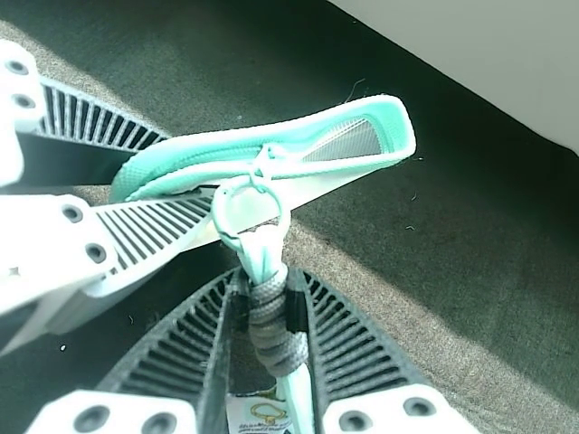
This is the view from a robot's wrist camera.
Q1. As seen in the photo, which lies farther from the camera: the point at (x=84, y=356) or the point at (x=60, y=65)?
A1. The point at (x=60, y=65).

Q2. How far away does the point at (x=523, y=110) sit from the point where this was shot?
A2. I'd estimate 41.5 cm.

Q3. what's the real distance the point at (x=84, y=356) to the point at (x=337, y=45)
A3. Around 38.1 cm.

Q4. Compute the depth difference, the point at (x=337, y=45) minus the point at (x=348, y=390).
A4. The point at (x=337, y=45) is farther by 36.4 cm.

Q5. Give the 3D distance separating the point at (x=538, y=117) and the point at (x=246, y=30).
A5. 31.5 cm

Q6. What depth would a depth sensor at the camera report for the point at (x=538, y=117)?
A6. I'd estimate 41.3 cm.

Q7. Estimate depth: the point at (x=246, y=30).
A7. I'd estimate 43.9 cm.

